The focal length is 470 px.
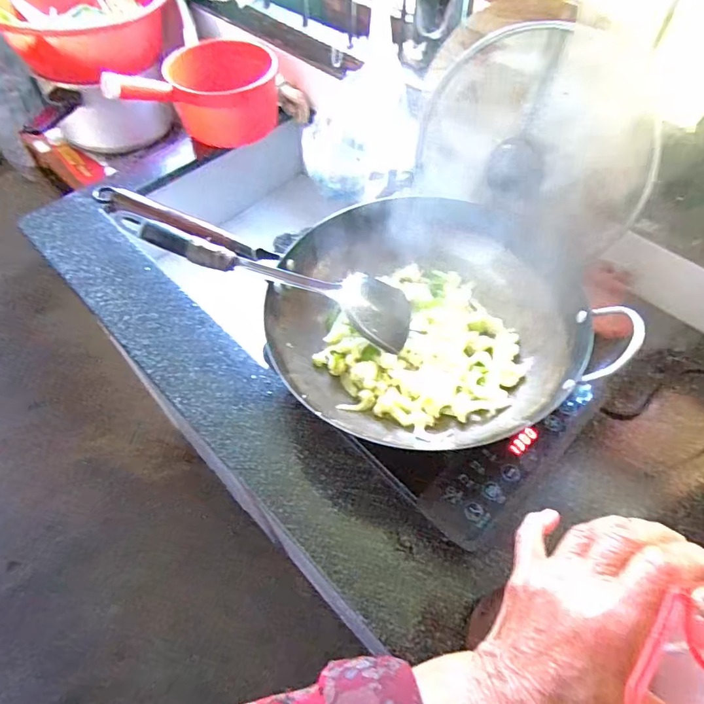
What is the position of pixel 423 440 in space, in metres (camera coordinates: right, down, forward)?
(0.073, 0.090, 0.477)

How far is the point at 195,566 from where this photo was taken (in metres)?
1.307

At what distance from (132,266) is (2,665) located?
1092 millimetres

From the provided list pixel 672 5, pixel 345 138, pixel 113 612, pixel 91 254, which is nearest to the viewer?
pixel 672 5

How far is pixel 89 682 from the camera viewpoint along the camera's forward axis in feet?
3.795

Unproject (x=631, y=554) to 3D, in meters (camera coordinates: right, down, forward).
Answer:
(0.133, 0.096, 0.221)

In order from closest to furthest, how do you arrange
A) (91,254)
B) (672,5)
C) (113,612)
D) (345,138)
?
1. (672,5)
2. (91,254)
3. (345,138)
4. (113,612)

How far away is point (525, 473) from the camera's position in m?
0.493

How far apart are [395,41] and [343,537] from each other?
733 mm

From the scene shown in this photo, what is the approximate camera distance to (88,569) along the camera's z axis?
125.0 centimetres

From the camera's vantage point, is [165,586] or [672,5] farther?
[165,586]

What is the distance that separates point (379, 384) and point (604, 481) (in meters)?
0.284

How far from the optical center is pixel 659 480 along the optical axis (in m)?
0.543

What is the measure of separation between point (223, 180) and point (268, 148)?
128 mm

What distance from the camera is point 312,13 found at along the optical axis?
0.861 m

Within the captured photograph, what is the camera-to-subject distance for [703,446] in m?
0.560

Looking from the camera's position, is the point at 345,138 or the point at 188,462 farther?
the point at 188,462

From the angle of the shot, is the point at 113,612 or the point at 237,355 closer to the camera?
the point at 237,355

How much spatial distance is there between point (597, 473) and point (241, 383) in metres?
0.440

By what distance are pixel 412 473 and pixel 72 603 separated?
3.900ft

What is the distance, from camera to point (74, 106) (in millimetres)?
1001

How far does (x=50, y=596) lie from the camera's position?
1.202 meters

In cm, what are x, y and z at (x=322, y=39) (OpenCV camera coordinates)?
(-5.3, -57.3, 85.4)
